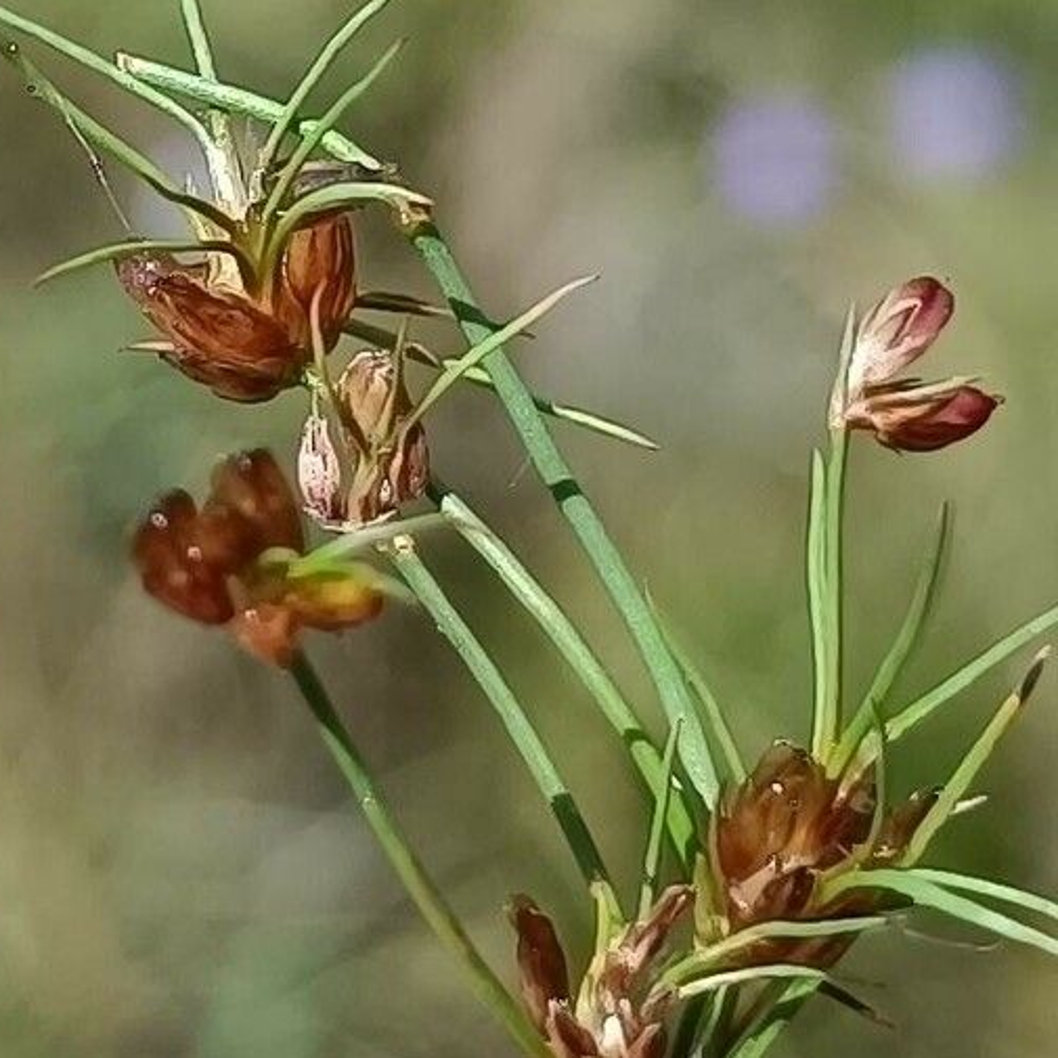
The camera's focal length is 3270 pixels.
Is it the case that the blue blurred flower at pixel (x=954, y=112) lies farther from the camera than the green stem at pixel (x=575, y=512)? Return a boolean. true
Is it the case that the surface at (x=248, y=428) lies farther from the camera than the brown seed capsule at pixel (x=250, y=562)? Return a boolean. true
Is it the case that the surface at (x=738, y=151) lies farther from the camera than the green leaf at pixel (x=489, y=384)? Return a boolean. true
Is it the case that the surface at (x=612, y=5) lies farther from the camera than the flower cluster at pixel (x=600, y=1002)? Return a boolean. true
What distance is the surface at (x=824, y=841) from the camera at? 0.105 metres
